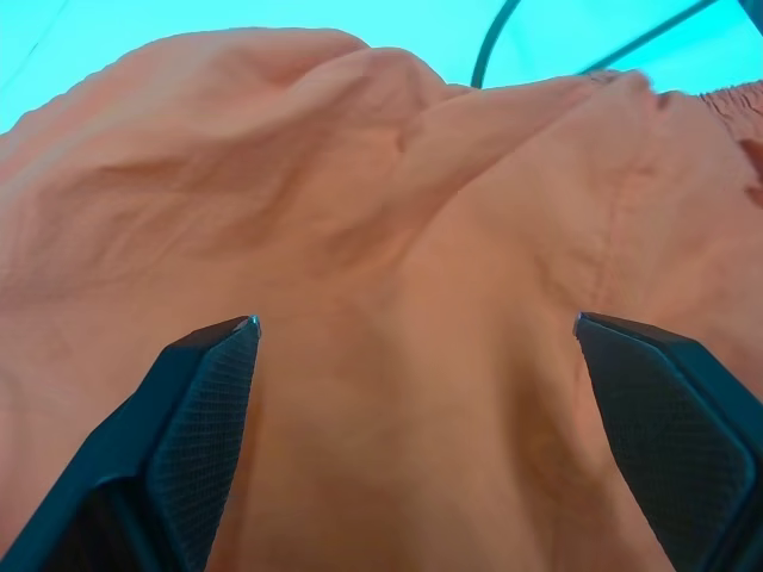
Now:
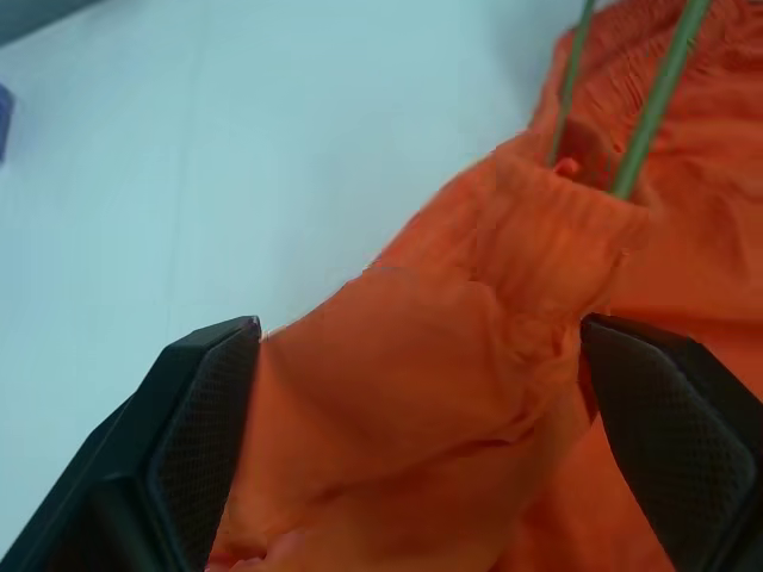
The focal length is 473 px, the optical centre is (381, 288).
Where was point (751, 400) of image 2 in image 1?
on the gripper
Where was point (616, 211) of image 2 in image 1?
moved
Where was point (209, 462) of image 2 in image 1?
on the gripper
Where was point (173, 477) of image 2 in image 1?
on the gripper
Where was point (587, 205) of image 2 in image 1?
moved
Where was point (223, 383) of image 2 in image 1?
on the gripper
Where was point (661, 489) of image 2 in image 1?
on the gripper
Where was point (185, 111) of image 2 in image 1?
out of view
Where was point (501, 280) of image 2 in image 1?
moved
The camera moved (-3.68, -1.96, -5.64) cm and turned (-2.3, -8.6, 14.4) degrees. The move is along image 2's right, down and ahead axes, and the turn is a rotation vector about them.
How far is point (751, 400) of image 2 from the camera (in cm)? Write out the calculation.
Same point in image 1: it moves with the camera, so can't triangulate
Depth ≈ 6.5 cm
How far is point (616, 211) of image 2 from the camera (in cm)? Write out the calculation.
Same point in image 1: it moved, so can't triangulate
Depth ≈ 8.1 cm
